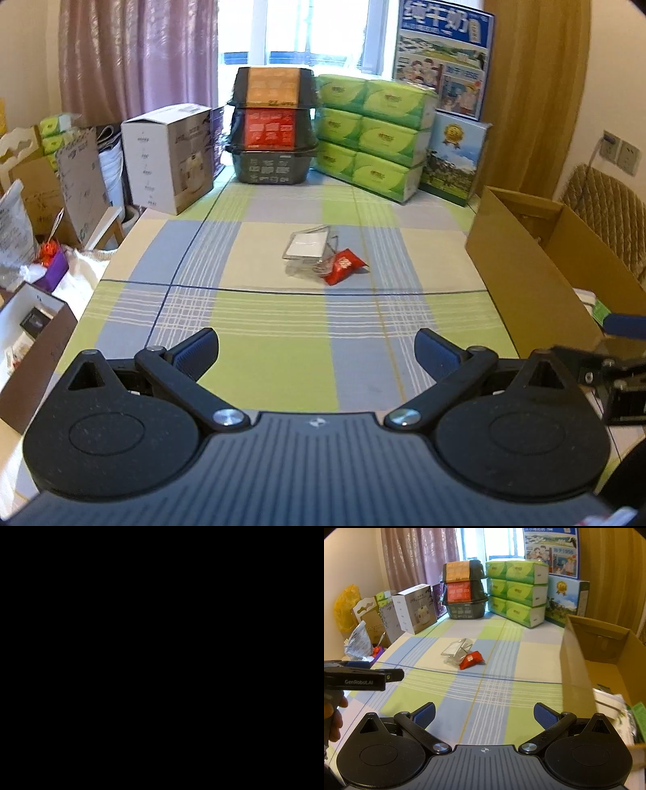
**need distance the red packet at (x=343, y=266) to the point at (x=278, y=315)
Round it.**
12 centimeters

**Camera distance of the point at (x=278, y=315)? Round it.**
37 centimeters

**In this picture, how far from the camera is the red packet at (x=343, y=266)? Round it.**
42 centimeters

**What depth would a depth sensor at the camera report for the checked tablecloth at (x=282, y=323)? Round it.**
36 centimeters

